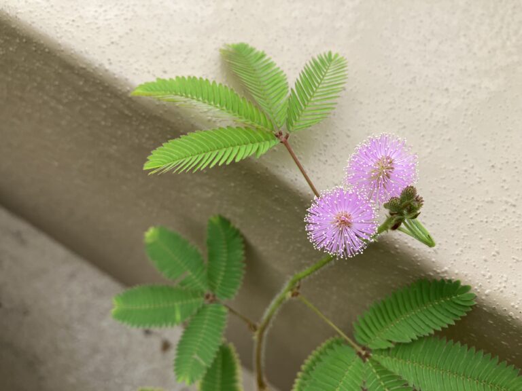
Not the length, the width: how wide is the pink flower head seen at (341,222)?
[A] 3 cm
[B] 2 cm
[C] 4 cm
B
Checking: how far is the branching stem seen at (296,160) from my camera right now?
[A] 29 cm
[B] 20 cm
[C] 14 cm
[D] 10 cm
B
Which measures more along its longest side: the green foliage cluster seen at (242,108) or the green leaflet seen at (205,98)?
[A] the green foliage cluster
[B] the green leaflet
A
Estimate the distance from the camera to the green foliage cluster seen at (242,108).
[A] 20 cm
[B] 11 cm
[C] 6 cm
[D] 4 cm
A
